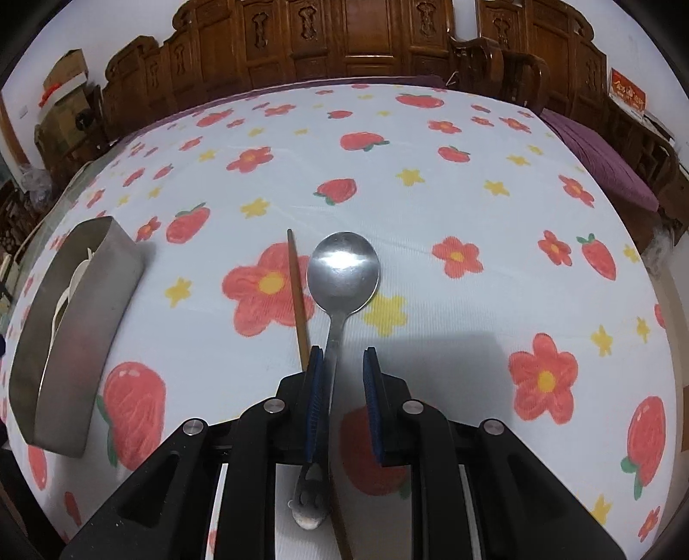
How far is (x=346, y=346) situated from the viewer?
0.457 feet

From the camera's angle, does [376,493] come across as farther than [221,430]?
Yes

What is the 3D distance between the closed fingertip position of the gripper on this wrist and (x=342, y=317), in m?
0.027

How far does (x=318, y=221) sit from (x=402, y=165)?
10.4 cm

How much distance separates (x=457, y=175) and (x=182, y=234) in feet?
0.846

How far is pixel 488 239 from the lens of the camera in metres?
0.169

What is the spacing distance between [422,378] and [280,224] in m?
0.147

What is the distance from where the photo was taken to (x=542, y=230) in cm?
17.1

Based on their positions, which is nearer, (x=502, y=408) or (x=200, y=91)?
(x=502, y=408)

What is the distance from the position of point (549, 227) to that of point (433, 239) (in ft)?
0.384

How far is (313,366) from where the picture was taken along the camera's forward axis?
0.102 m

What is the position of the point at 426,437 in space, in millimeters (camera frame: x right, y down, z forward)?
(24, 42, 65)

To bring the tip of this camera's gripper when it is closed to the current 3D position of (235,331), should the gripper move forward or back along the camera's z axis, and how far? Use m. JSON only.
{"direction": "forward", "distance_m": 0.020}

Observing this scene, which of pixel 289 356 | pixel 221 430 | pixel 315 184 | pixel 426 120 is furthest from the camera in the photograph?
pixel 426 120

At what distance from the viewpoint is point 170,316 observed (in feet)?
0.524

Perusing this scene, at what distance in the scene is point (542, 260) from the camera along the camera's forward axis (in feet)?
0.510

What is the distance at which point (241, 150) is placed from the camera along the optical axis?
0.917 feet

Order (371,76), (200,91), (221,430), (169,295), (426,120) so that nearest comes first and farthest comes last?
(221,430) → (169,295) → (426,120) → (371,76) → (200,91)

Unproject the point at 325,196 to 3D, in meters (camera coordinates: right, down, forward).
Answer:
(-0.014, -0.076, 0.207)

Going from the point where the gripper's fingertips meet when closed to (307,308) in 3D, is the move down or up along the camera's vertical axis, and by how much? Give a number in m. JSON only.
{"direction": "up", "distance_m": 0.026}

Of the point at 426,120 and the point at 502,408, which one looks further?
the point at 426,120

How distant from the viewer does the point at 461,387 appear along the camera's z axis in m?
0.120

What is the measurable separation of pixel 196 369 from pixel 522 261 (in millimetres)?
228

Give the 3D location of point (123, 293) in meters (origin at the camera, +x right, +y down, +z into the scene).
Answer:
(-0.181, 0.002, 0.164)

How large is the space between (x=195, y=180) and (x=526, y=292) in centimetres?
33.8

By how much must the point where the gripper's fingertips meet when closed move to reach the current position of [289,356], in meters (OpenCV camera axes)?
(-0.030, -0.001, 0.010)

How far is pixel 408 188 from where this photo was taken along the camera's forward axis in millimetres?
204
